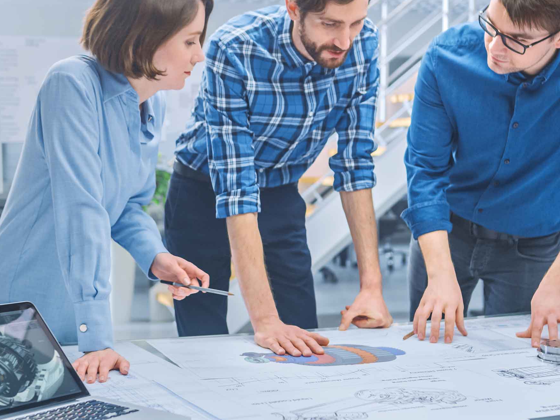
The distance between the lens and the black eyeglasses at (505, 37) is 250 centimetres.
